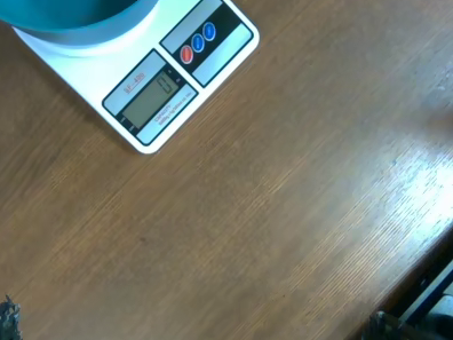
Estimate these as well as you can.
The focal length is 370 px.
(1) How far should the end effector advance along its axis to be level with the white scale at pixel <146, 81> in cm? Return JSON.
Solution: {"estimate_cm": 26.6}
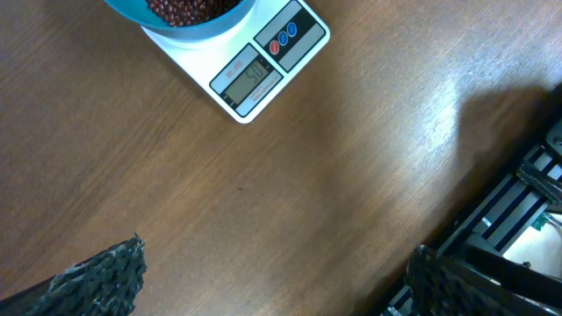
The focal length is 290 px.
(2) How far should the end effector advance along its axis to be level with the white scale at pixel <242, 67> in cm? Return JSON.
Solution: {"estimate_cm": 26.6}
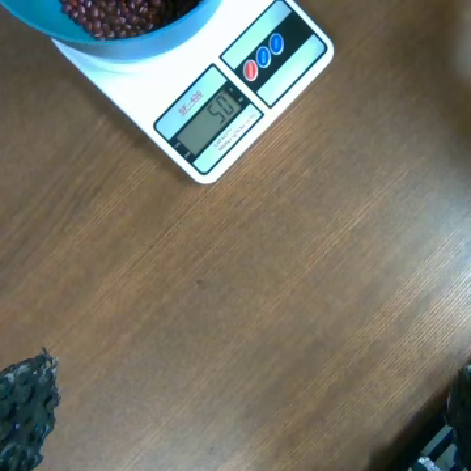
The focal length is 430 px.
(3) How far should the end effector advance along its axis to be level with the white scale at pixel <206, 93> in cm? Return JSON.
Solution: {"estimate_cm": 26.9}
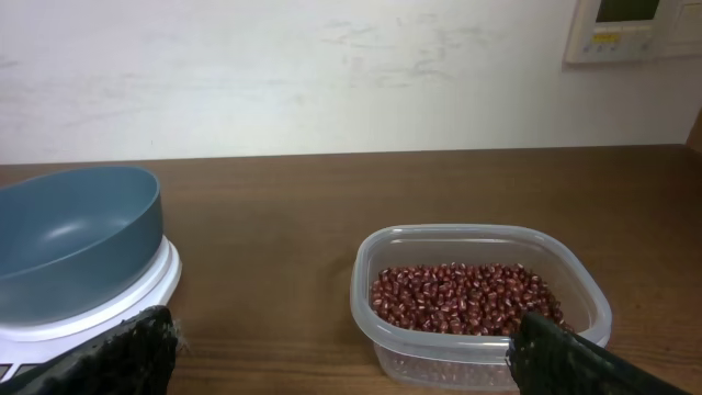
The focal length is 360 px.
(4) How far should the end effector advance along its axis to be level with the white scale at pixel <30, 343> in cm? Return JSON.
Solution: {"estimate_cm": 12.6}
